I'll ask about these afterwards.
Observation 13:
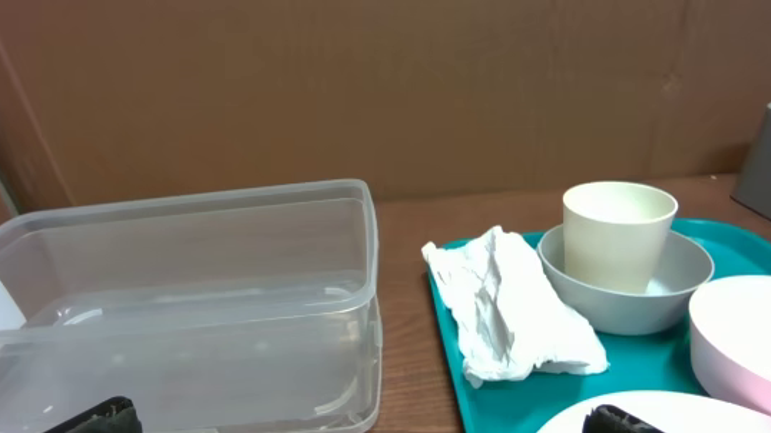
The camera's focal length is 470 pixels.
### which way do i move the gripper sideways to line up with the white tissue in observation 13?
right

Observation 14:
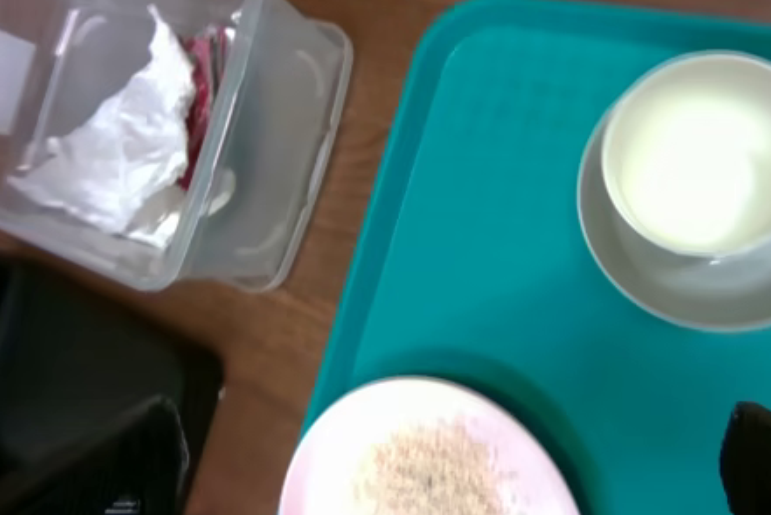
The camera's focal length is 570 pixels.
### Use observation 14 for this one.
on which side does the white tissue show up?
left

